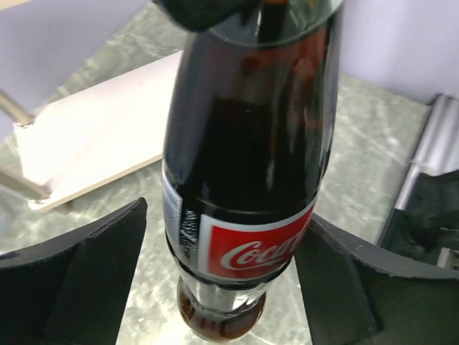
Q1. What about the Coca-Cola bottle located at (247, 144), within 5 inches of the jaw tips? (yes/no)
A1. Yes

